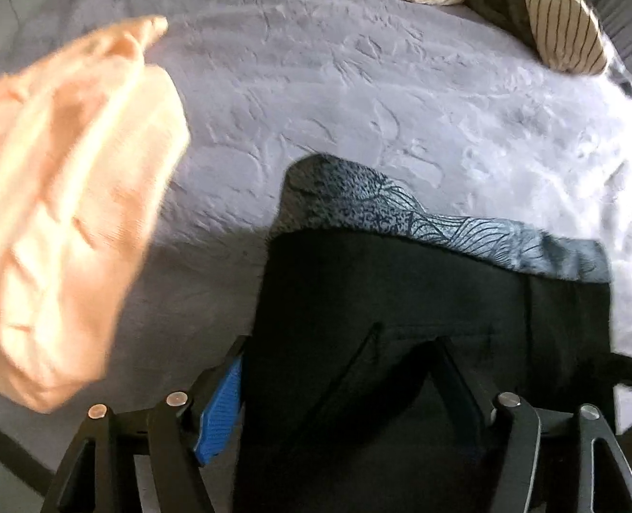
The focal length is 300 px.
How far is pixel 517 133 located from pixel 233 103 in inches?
11.16

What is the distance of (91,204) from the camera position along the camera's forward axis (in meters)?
0.152

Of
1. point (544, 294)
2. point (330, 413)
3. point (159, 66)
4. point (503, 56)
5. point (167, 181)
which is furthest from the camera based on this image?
point (503, 56)

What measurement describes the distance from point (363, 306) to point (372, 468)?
0.062 m

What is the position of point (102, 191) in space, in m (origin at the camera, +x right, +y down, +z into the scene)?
(-0.141, -0.043, 0.155)

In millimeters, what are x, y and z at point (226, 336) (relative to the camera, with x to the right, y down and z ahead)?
(-51, 45, 157)

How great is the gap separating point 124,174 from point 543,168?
0.384 m

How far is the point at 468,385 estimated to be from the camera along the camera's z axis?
76 millimetres

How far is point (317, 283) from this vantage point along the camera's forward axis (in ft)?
0.354

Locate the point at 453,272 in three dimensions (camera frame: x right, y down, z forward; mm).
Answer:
(63, 7, 126)

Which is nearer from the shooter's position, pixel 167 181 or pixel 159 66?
pixel 167 181

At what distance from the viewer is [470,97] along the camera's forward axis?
0.243 meters

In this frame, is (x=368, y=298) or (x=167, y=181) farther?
(x=167, y=181)

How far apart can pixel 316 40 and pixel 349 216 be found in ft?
0.733

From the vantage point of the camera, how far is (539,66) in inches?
11.71

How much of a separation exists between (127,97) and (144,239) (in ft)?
0.383

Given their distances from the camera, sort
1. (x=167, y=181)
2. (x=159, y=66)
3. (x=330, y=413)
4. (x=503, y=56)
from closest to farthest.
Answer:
(x=330, y=413) < (x=167, y=181) < (x=159, y=66) < (x=503, y=56)

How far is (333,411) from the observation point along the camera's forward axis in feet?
0.309

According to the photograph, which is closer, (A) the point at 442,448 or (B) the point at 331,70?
(A) the point at 442,448

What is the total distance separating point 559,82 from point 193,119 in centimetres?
53.0

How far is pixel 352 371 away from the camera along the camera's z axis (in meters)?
0.100

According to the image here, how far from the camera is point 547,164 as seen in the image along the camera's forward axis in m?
0.247

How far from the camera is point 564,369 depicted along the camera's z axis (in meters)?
0.130
